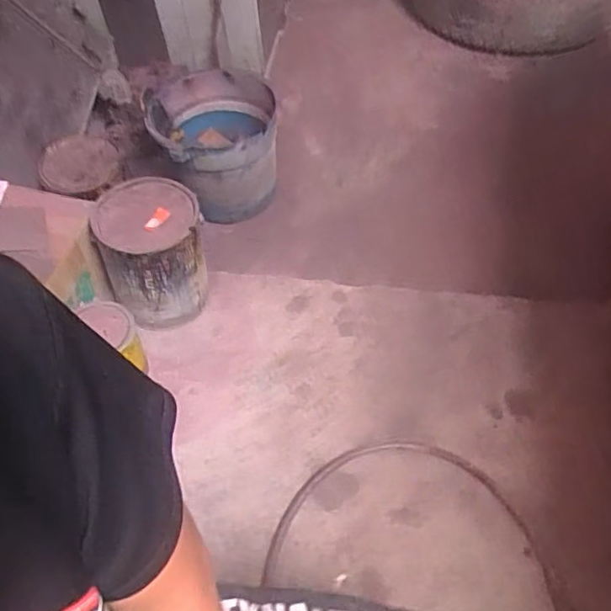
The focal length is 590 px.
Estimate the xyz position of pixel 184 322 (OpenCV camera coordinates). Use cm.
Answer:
(-19.9, 2.8, 97.0)

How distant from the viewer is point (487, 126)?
152.5cm

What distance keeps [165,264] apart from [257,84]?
1.596 ft

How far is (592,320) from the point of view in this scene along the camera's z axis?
1049 millimetres

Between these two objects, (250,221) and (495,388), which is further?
(250,221)

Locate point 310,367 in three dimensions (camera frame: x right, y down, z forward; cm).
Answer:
(0.9, 10.3, 97.6)

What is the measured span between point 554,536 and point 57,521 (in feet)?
2.649

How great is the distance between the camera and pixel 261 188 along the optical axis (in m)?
1.218

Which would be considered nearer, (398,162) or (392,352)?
(392,352)

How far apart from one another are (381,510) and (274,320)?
0.356 meters

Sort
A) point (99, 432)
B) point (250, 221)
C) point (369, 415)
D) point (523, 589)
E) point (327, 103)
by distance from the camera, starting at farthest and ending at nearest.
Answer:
point (327, 103), point (250, 221), point (369, 415), point (523, 589), point (99, 432)

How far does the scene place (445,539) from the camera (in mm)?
839

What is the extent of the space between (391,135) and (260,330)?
0.719 metres

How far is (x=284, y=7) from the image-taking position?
1459mm

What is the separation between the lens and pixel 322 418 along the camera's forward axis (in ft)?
3.022

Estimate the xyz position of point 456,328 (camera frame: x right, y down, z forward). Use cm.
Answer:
(27.1, 4.1, 105.4)

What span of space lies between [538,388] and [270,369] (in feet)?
1.485

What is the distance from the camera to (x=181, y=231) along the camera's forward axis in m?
0.837

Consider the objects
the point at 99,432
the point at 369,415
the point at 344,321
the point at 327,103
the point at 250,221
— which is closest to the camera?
the point at 99,432

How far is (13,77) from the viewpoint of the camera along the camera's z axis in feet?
3.589

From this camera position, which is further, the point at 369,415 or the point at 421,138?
the point at 421,138

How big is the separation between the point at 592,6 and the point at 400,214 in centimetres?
63.8

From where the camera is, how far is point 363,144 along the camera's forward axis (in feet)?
4.893
